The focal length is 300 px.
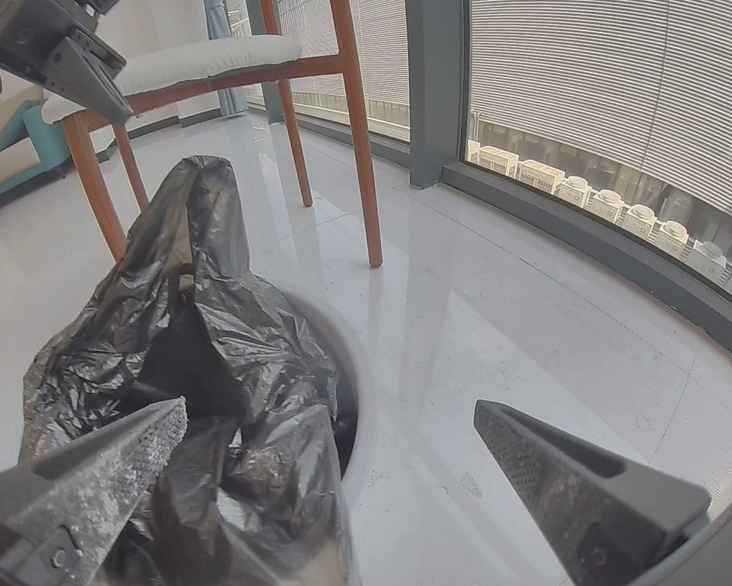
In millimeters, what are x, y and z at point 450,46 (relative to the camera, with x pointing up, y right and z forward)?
(600, 227, 603)

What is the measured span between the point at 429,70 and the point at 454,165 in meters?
0.278

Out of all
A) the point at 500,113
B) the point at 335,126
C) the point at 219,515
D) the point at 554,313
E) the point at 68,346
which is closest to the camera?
the point at 219,515

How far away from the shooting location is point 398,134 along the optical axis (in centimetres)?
102.8

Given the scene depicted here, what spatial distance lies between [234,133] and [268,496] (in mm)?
2028

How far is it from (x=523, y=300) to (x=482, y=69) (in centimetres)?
58.6

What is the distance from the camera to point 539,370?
413 millimetres

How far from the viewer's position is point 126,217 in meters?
0.865

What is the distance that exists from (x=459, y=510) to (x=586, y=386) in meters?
0.247

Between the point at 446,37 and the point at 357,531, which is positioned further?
the point at 446,37

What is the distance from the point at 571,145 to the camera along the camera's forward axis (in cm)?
55.6

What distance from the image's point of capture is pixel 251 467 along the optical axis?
0.118 m

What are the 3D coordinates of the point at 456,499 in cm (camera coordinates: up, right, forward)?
(-23.6, 10.6, 31.0)

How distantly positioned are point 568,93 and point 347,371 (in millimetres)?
718

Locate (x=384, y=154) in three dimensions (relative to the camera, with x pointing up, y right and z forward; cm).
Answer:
(49.8, 7.2, 103.3)

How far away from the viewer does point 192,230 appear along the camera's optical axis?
0.545 ft

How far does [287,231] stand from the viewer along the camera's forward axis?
72.3cm

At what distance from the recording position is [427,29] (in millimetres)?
551

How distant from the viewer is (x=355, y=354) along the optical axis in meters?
0.186

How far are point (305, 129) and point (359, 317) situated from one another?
1380 millimetres

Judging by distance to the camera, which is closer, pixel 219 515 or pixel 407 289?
pixel 219 515

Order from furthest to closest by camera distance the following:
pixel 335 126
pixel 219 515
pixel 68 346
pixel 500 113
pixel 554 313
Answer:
pixel 335 126
pixel 500 113
pixel 554 313
pixel 68 346
pixel 219 515

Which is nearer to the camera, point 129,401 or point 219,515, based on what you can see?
point 219,515
